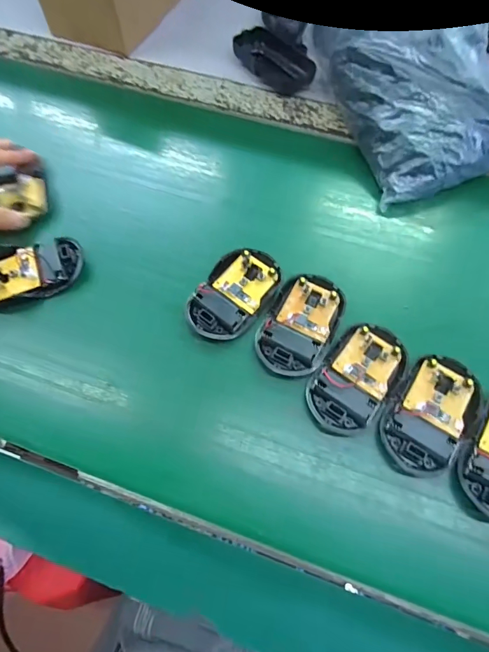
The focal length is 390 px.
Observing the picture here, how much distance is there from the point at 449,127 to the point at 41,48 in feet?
1.668

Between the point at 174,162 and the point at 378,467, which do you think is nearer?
the point at 378,467

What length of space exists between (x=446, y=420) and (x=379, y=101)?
0.306 meters

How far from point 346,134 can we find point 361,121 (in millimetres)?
34

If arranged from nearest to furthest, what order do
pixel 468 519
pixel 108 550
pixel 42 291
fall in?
1. pixel 468 519
2. pixel 108 550
3. pixel 42 291

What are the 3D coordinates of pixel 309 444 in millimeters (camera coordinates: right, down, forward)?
(50, 92, 300)

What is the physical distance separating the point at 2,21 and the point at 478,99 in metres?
0.976

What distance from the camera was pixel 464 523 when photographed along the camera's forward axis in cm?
27.5

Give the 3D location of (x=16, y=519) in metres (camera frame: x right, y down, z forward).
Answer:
(-0.164, 0.139, 0.278)

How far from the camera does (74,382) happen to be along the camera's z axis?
0.317m

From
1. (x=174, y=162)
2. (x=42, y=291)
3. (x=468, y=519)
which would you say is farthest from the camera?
(x=174, y=162)

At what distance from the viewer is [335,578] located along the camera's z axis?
26.7 centimetres

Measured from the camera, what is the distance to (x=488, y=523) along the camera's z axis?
0.271 meters

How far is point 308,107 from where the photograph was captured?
448mm

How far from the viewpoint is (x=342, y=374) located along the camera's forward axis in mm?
307

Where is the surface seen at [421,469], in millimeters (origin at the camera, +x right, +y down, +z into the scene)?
(129, 105, 282)

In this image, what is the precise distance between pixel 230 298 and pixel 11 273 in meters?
0.203

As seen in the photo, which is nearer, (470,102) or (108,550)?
(108,550)

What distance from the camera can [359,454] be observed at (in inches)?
11.58

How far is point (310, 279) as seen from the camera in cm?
34.7

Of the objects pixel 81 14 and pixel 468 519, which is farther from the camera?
pixel 81 14

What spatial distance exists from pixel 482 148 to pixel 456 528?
336 millimetres

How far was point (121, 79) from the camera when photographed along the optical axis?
0.472m
